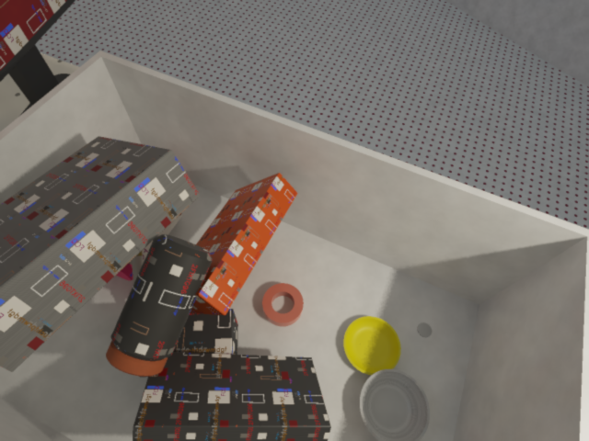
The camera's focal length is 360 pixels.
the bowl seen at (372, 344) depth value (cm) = 50.0
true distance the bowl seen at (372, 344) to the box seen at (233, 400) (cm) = 22.4
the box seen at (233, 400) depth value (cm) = 35.0
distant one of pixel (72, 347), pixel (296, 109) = pixel (296, 109)
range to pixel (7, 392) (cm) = 45.4
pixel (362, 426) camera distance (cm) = 45.3
